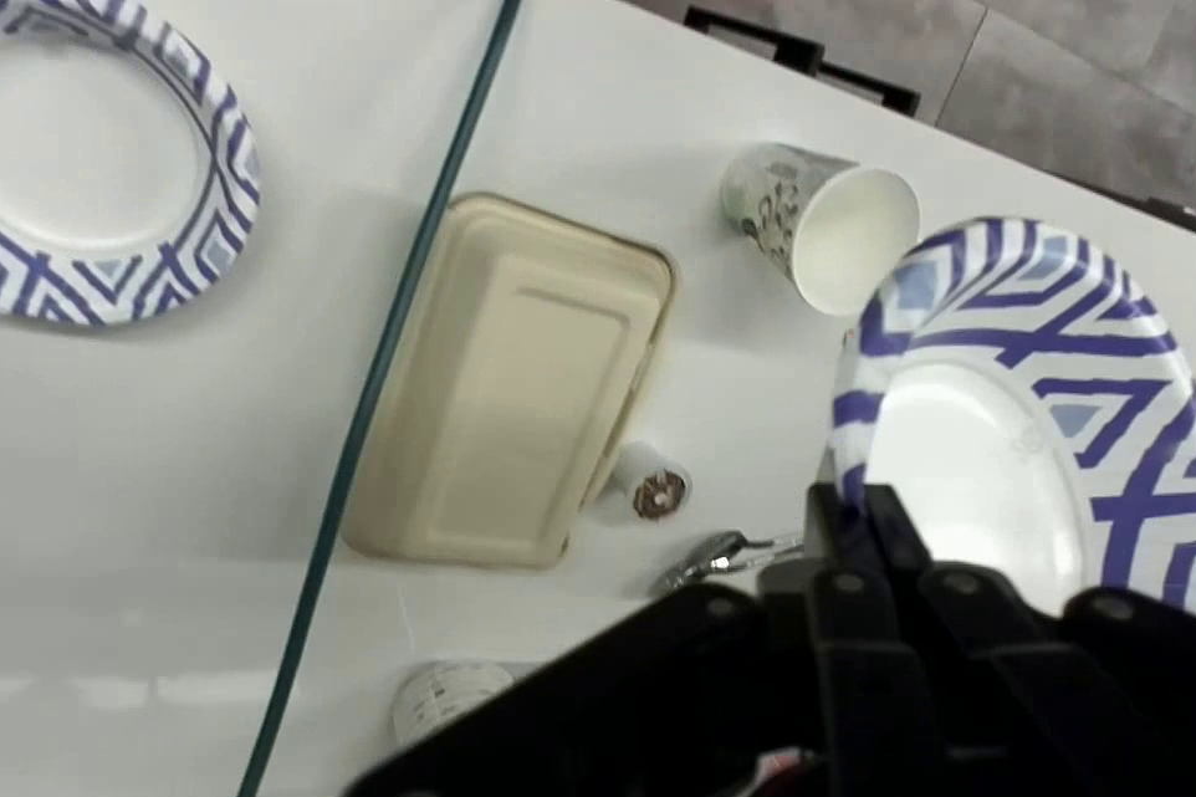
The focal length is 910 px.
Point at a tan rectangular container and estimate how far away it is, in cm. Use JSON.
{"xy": [520, 392], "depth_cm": 51.8}
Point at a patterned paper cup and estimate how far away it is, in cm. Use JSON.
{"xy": [812, 224], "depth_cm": 50.1}
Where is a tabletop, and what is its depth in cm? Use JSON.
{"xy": [192, 437], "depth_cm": 52.3}
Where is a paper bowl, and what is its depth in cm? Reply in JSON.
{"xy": [1048, 424], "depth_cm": 23.5}
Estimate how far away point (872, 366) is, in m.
0.170
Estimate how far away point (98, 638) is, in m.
0.567
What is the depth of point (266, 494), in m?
0.562
